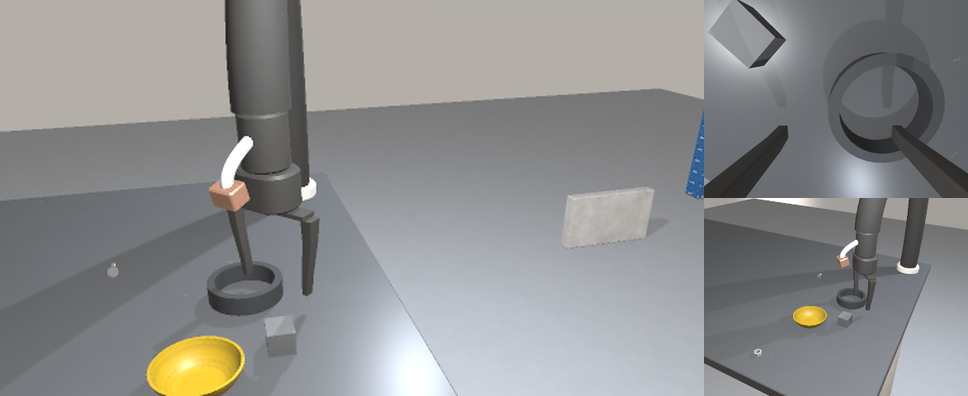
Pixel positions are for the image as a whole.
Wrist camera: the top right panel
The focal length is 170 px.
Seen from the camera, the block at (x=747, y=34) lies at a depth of 116 millimeters.
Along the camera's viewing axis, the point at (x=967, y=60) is 147 millimeters out.
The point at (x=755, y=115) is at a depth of 161 millimeters.
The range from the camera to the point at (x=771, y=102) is 158 millimeters.
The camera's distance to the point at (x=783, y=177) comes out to 181 millimeters.
